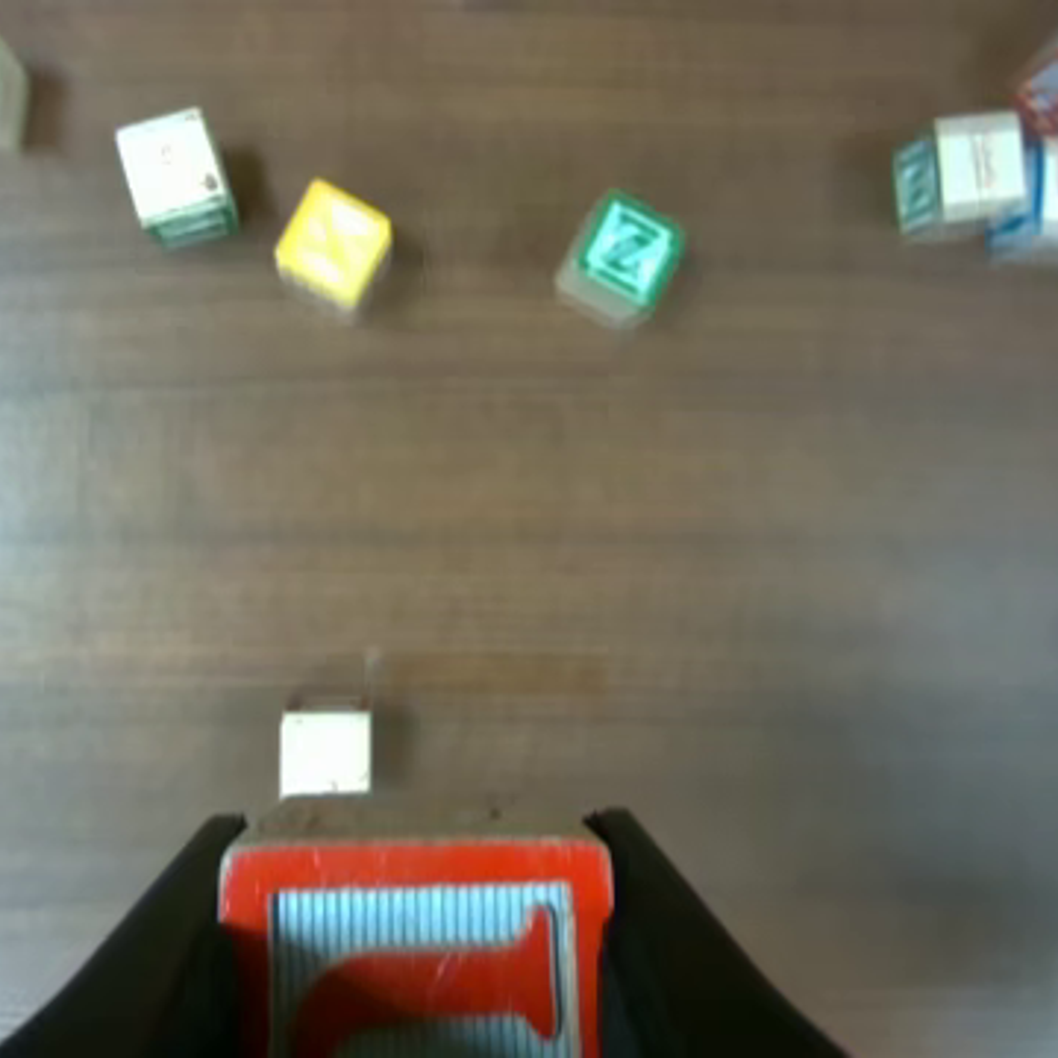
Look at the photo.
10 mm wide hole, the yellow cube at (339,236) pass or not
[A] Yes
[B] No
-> [B] No
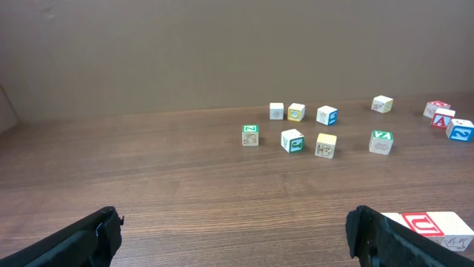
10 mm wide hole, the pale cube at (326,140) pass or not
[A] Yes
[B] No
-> [B] No
